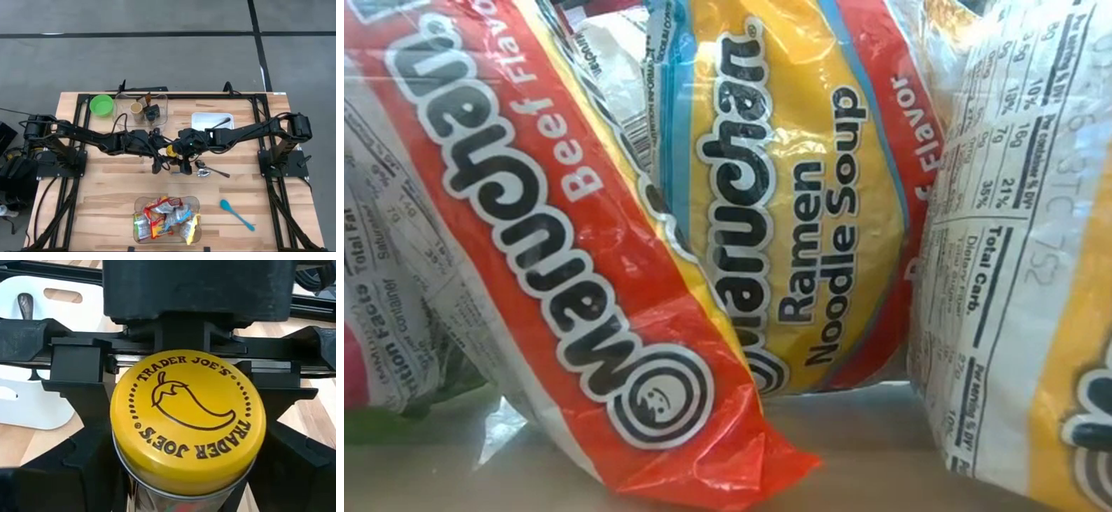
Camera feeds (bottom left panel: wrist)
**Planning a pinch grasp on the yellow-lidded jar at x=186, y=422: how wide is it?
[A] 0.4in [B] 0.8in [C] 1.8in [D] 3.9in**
C

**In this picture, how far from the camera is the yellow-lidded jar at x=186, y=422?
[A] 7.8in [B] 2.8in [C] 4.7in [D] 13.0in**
B

